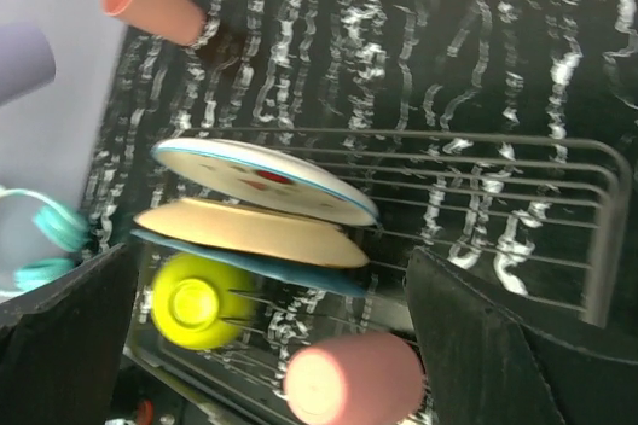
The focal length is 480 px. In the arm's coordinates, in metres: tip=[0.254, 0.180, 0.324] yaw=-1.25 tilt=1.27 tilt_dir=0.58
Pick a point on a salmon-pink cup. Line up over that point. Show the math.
Salmon-pink cup: pixel (359, 380)
Where the gripper would land: (512, 308)
Offset right in the picture ~ -0.079 m
Offset up in the picture ~ -0.051 m
Picture right, in the arm's axes = (cos(yaw), sin(yaw)) = (cos(-1.25), sin(-1.25)) = (0.315, -0.949)
Picture up, in the arm's axes = (-sin(yaw), cos(yaw)) = (0.949, 0.315)
Move = offset right * picture right + offset up * picture up = -0.079 * (0.315, -0.949) + (-0.051) * (0.949, 0.315) = (-0.073, 0.059) m
Target = tip + move = (0.254, 0.180) + (-0.073, 0.059) = (0.181, 0.239) m
Length of the move = sqrt((-0.073)**2 + 0.059**2) = 0.094 m
Already lined up (within 0.02 m)? 0.094 >= 0.02, so no
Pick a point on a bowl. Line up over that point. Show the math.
Bowl: pixel (192, 298)
Where the gripper would land: (512, 308)
Offset right in the picture ~ -0.260 m
Offset up in the picture ~ 0.017 m
Picture right, in the arm's axes = (cos(yaw), sin(yaw)) = (cos(-1.25), sin(-1.25)) = (0.315, -0.949)
Picture up, in the arm's axes = (-sin(yaw), cos(yaw)) = (0.949, 0.315)
Move = offset right * picture right + offset up * picture up = -0.260 * (0.315, -0.949) + 0.017 * (0.949, 0.315) = (-0.066, 0.252) m
Target = tip + move = (0.254, 0.180) + (-0.066, 0.252) = (0.188, 0.432) m
Length of the move = sqrt((-0.066)**2 + 0.252**2) = 0.260 m
Already lined up (within 0.02 m)? 0.260 >= 0.02, so no
